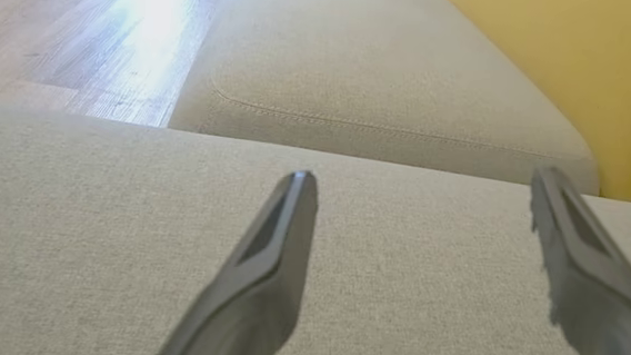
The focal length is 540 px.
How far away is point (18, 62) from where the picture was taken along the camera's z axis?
1.344 meters

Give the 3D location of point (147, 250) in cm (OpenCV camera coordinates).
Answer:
(-9.0, 4.0, 32.4)

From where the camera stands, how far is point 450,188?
0.462 metres

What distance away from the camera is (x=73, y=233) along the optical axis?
329 millimetres

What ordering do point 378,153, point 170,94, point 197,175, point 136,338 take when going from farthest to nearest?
1. point 170,94
2. point 378,153
3. point 197,175
4. point 136,338

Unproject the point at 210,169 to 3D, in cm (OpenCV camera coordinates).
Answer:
(-7.4, -0.6, 41.6)

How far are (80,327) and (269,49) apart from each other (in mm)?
501

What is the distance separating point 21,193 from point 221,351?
1.078ft

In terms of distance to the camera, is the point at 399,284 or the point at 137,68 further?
the point at 137,68

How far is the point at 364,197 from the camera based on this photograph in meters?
0.413

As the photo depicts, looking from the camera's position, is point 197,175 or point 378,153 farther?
point 378,153

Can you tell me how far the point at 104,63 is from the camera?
143.2 centimetres

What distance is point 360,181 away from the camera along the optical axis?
44.0 centimetres

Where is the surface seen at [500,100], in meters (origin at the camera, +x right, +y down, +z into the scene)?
(0.259, -0.108, 0.732)

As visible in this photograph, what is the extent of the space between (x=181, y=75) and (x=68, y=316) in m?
1.259

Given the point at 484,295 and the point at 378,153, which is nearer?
the point at 484,295

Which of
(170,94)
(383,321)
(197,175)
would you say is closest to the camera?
(383,321)

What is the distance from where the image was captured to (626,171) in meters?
0.707

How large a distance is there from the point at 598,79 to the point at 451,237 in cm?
56.6

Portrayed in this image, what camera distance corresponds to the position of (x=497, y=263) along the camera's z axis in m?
0.361

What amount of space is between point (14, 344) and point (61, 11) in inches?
63.84

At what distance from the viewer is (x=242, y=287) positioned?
0.263 ft
